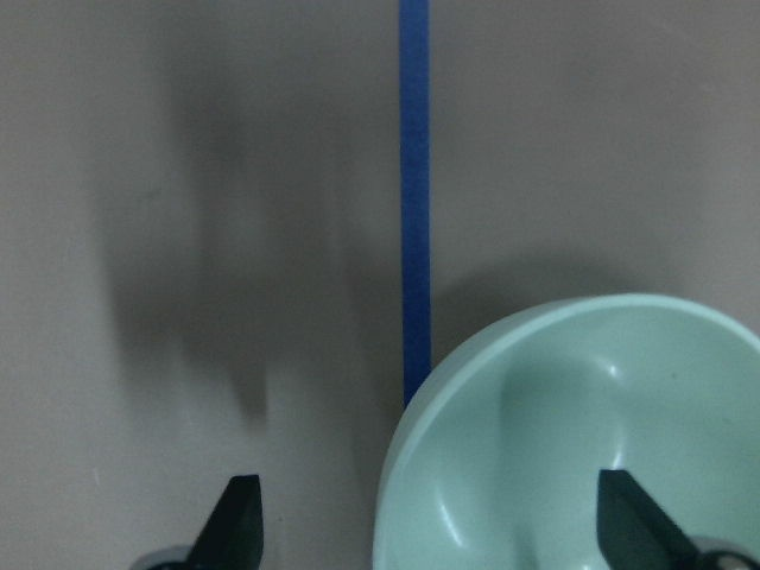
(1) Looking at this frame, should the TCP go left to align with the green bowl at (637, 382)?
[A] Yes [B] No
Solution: B
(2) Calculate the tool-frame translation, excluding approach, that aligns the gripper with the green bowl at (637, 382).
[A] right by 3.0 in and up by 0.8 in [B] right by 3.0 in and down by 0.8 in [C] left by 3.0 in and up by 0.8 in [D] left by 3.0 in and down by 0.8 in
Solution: A
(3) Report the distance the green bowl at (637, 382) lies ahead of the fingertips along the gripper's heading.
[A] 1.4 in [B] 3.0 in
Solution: A
